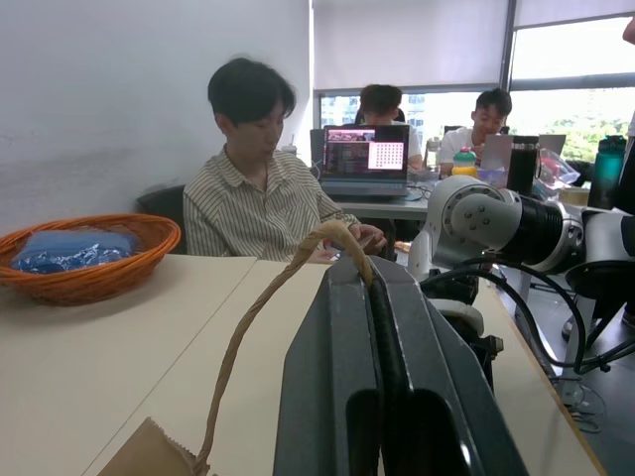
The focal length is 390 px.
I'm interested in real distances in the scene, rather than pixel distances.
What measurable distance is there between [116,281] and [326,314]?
1.969 ft

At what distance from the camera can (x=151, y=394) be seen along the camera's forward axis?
1.304ft

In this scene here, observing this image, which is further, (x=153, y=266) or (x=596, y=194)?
(x=596, y=194)

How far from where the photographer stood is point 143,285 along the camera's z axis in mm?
633

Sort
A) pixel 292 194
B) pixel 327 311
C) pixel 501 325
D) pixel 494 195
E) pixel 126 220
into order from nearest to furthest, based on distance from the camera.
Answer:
pixel 327 311
pixel 494 195
pixel 501 325
pixel 126 220
pixel 292 194

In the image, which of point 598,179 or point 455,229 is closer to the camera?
point 455,229

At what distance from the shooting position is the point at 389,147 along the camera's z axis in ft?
4.468

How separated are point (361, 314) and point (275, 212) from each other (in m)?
0.941

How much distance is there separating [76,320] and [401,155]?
1.109 meters

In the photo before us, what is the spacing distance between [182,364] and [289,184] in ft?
2.161

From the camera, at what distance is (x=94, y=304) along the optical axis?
56.3 centimetres

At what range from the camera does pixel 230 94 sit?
86.7cm

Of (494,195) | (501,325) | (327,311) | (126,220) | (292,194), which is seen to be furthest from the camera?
(292,194)

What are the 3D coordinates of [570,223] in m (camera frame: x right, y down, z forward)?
(0.220, -0.011, 0.335)

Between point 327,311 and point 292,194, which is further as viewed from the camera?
point 292,194

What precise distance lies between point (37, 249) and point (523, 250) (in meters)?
0.657

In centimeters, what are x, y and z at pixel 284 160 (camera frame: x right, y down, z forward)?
(-8.7, -21.0, 106.9)

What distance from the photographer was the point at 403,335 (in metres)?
0.065

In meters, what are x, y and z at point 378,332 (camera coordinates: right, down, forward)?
(0.011, 0.017, 0.069)

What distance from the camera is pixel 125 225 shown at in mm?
762

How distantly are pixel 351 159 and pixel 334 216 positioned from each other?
0.349 meters

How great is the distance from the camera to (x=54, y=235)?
25.07 inches

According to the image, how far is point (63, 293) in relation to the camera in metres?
0.555
